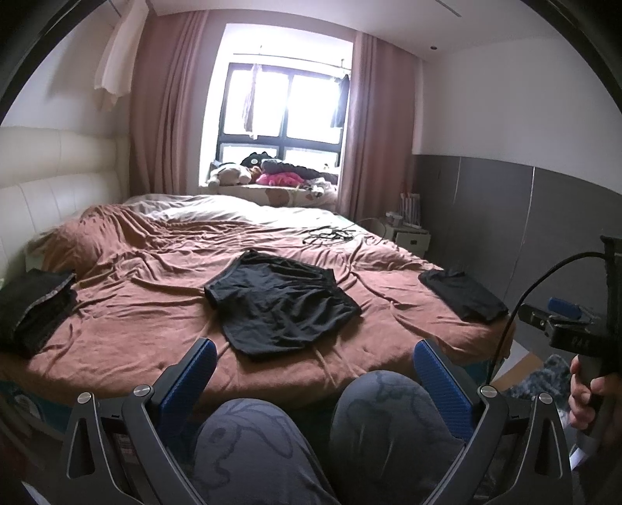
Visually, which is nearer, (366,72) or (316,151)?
(366,72)

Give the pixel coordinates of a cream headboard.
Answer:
(51, 194)

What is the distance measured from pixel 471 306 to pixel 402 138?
6.099ft

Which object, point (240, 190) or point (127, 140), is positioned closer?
point (127, 140)

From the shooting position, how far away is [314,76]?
204.8cm

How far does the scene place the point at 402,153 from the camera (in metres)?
1.92

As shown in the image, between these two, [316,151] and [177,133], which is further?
[316,151]

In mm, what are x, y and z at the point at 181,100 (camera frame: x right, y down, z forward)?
(-837, -1077, 1082)

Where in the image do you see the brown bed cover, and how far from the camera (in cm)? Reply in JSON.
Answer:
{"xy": [136, 311], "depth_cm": 46.0}

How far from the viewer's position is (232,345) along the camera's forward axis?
41.4 cm

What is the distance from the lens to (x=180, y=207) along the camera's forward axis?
4.234ft

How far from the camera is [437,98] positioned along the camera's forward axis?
1580mm

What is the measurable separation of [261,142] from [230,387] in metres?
2.61

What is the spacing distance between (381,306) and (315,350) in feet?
0.88

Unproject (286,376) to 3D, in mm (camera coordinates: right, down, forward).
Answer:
(-43, 172, 361)

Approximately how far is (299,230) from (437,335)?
36.22 inches

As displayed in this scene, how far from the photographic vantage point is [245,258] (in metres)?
0.81

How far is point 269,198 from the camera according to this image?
191.5 cm

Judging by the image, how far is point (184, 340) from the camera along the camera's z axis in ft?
1.35
